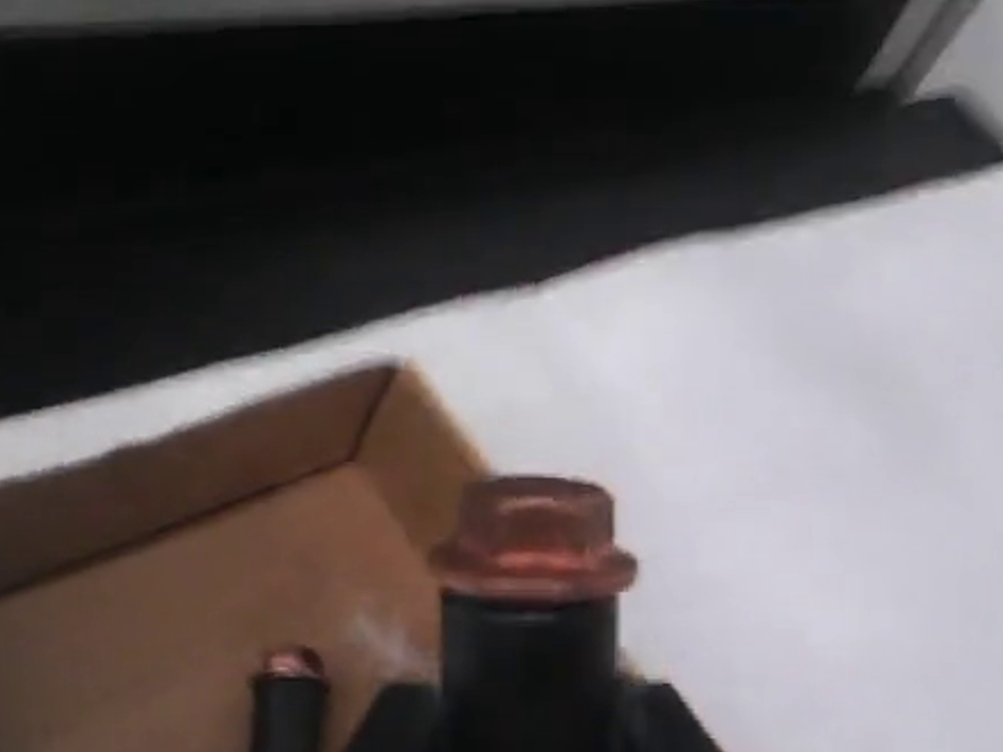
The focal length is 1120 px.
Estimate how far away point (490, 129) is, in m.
0.450
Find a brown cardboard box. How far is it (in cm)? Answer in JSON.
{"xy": [51, 638], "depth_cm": 29.0}
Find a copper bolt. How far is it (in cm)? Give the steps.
Position in the image: (533, 536)
Edge pixels: (534, 478), (534, 600)
Size in pixels = 600 - 478 = 122 px
Physical size ≈ 1.2 cm
Distance = focal length · physical size / size in pixels = 1120 · 1.2 / 122 = 11.0 cm
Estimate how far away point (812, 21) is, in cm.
50.4
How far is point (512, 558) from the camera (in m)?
0.105
